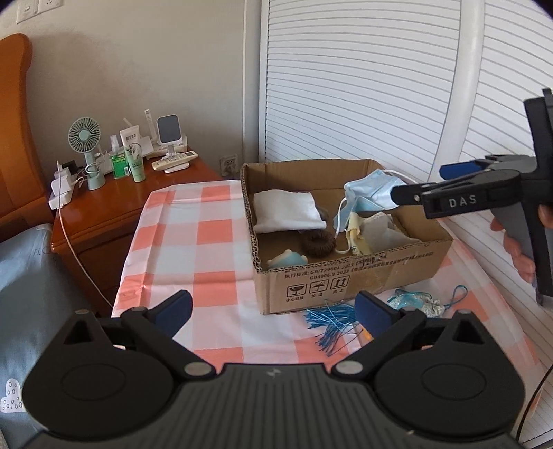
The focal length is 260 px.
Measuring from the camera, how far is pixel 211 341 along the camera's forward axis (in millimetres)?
259

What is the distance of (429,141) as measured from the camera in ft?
1.556

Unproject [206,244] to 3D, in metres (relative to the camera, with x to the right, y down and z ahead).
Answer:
(-0.099, 0.017, 0.377)

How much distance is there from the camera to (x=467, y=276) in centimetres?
31.8

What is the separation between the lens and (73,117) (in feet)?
1.992

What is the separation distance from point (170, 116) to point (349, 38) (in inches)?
21.37

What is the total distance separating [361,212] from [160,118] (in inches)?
23.20

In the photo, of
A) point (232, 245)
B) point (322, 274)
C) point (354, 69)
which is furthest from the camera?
point (354, 69)

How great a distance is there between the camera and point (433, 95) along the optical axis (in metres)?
0.416

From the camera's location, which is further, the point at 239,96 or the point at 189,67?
the point at 239,96

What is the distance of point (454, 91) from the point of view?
343 mm

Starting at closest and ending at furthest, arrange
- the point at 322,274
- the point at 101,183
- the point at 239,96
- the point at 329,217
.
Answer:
the point at 322,274 < the point at 329,217 < the point at 101,183 < the point at 239,96

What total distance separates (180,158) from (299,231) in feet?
1.643

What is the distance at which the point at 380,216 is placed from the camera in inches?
13.75

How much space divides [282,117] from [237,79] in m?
0.250

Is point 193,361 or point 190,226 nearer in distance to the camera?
point 193,361

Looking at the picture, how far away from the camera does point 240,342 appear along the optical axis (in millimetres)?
260

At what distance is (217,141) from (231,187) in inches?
23.54

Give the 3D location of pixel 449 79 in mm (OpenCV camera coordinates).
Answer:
(365, -315, 367)

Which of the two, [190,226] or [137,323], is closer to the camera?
[137,323]

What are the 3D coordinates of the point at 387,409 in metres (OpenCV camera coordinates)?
(0.025, 0.038, 0.042)

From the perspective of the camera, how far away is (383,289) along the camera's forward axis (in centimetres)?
30.0

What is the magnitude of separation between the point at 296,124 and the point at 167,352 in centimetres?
89.4
